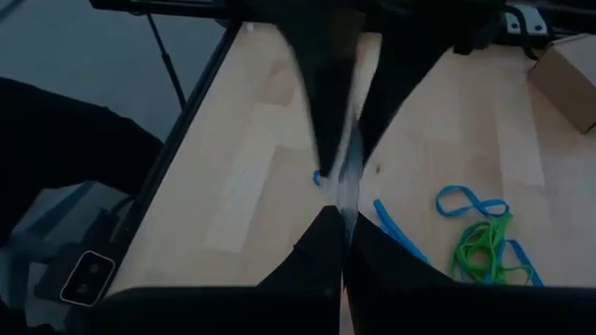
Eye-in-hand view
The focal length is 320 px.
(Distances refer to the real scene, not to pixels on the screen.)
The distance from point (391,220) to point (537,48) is 34.1 cm.
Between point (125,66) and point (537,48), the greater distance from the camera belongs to point (125,66).
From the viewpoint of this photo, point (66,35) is 174.9 cm away.
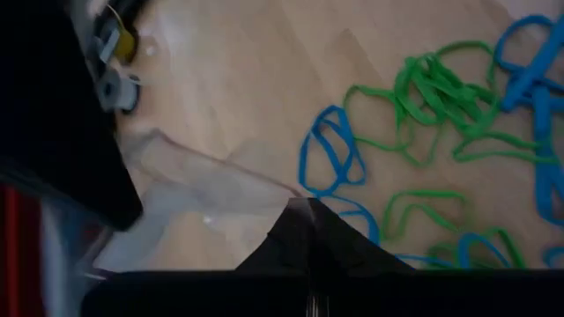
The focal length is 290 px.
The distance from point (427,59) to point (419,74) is 1.1 cm.
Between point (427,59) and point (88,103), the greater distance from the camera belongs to point (427,59).
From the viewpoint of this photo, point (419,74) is 20.2 cm away.
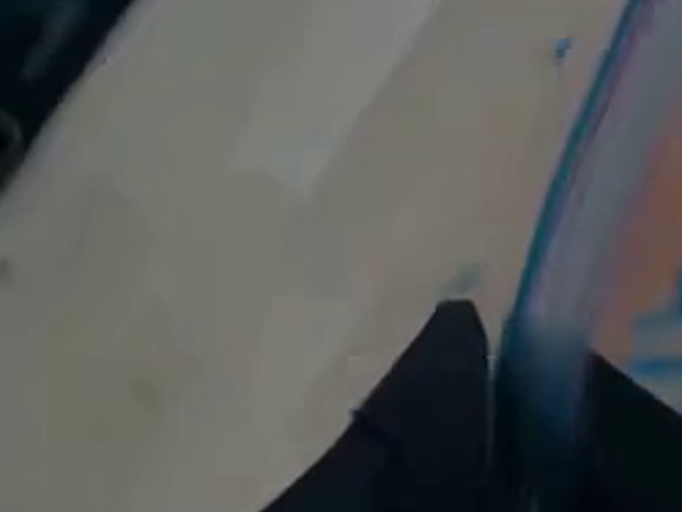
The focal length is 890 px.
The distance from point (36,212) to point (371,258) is 14.3 cm.
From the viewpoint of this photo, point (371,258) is 33.5 cm away.
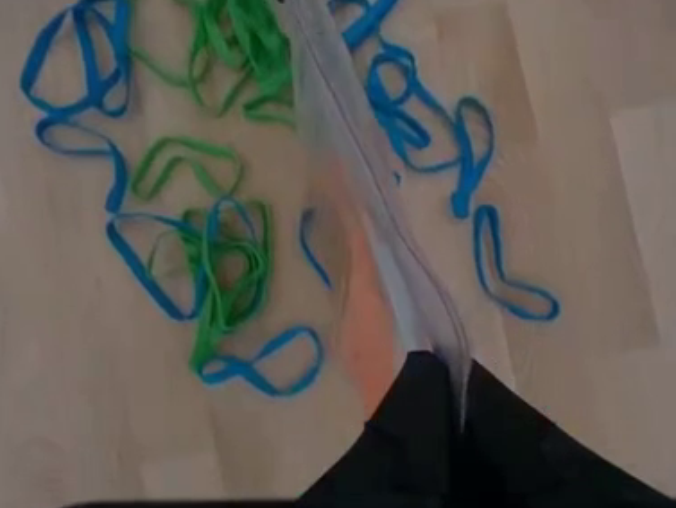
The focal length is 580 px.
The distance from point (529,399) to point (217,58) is 26.1 cm.
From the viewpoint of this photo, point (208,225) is 32.5 cm away.
